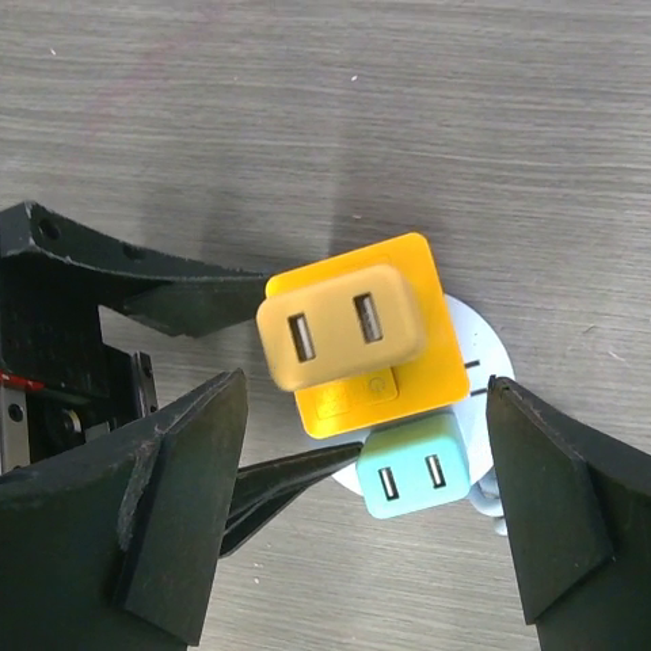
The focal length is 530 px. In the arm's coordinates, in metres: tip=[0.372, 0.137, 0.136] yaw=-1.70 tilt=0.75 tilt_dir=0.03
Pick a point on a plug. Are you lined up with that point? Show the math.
Plug: pixel (412, 464)
Where the gripper would land if it went straight down: (373, 373)
Offset right in the picture ≈ 0.012 m
Offset up in the picture ≈ -0.039 m
Picture right, in the arm's axes = (cos(yaw), sin(yaw)) = (cos(-1.70), sin(-1.70)) = (-0.129, -0.992)
Picture up, in the arm's axes = (-sin(yaw), cos(yaw)) = (0.992, -0.129)
Move = offset right · picture right + offset up · picture up = 0.012 · (-0.129, -0.992) + (-0.039) · (0.992, -0.129) = (-0.040, -0.007) m
Target = tip + move = (0.372, 0.137) + (-0.040, -0.007) = (0.332, 0.130) m
Distance to move = √((-0.040)² + (-0.007)²) = 0.041 m
Lined up (within 0.02 m)? 0.041 ≥ 0.02, so no
